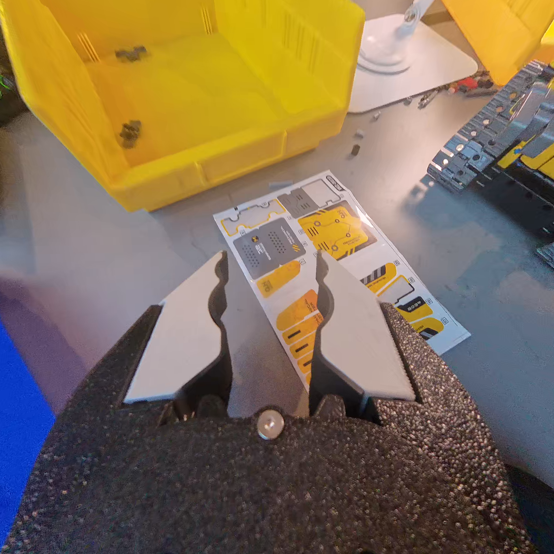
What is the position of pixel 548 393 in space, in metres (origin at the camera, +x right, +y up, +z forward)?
(0.191, -0.082, 0.164)

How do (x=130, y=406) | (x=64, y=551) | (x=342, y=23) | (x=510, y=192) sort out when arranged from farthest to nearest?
(x=510, y=192) → (x=342, y=23) → (x=130, y=406) → (x=64, y=551)

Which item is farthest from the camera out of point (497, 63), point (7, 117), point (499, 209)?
point (497, 63)

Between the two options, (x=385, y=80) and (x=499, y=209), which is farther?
(x=385, y=80)

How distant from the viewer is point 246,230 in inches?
8.21

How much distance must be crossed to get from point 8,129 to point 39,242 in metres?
0.161

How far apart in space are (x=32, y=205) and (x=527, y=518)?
16.26 inches

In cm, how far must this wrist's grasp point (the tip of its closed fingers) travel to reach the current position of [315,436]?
11.4

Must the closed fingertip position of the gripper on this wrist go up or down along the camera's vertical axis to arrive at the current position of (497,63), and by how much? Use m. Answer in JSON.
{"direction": "up", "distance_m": 0.257}

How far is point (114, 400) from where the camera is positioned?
6.0cm

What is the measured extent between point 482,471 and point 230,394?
0.137 m

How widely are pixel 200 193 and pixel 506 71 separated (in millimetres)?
396

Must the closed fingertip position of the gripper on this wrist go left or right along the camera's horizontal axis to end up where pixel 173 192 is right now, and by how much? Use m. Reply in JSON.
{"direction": "left", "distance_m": 0.083}

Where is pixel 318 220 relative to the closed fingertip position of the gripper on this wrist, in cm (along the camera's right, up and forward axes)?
(3.8, 3.7, 6.2)

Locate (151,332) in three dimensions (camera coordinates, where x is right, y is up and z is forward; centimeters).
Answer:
(-4.3, -1.9, 8.0)

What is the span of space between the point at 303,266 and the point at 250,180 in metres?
0.106

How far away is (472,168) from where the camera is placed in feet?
0.653

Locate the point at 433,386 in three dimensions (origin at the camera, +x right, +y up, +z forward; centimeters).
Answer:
(4.3, -3.0, 6.4)

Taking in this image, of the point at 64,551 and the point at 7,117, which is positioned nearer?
the point at 64,551

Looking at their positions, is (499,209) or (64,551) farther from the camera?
(499,209)

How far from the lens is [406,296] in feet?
0.618

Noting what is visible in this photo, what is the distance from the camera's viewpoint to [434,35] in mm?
337

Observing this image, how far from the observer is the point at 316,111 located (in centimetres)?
19.6

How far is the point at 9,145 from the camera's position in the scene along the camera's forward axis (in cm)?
23.9

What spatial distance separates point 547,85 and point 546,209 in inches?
3.73

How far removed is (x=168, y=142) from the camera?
24.5 cm

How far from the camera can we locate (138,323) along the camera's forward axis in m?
0.084
